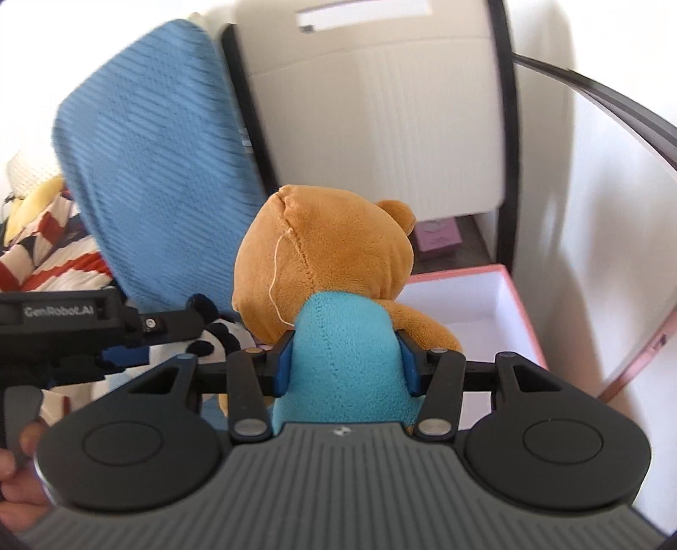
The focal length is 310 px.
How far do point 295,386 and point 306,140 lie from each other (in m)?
0.319

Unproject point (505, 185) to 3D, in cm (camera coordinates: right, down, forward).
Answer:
(22.5, -10.2, 37.1)

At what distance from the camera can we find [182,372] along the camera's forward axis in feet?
0.245

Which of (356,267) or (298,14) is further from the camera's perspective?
(298,14)

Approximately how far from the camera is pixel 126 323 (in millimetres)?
162

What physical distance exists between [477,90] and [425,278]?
261 mm

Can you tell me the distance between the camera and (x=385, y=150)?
1.180ft

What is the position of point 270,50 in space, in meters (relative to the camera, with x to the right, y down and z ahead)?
(-0.081, -0.242, 0.291)

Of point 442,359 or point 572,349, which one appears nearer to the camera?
point 442,359

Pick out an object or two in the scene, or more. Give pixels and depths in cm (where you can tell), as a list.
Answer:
- striped blanket (47, 250)
- turquoise shirt (345, 359): 10.3 cm
- box (478, 305): 44.5 cm

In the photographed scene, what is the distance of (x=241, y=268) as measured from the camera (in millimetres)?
154

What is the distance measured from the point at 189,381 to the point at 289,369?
0.041 metres

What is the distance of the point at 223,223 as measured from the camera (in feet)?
1.232

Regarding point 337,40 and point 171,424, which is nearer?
point 171,424

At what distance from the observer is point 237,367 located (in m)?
0.082

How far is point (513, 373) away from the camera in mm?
74

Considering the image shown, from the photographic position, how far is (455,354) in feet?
0.297

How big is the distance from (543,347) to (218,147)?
0.634 m
